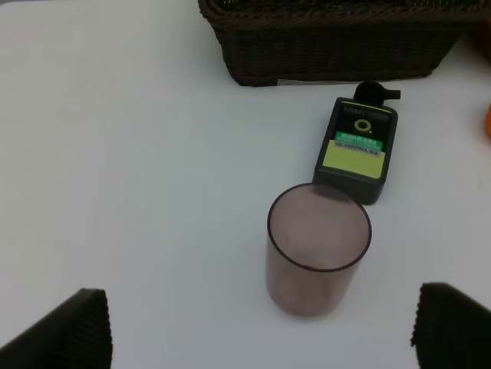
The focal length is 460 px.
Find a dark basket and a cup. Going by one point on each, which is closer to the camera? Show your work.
Dark basket: at (273, 40), depth: about 47.4 cm
Cup: at (319, 230), depth: about 36.2 cm
Compare the depths: 36.2 < 47.4
Closer to the camera: cup
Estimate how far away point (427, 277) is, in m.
0.40
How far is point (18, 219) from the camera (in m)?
0.43
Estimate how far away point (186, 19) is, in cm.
60.7
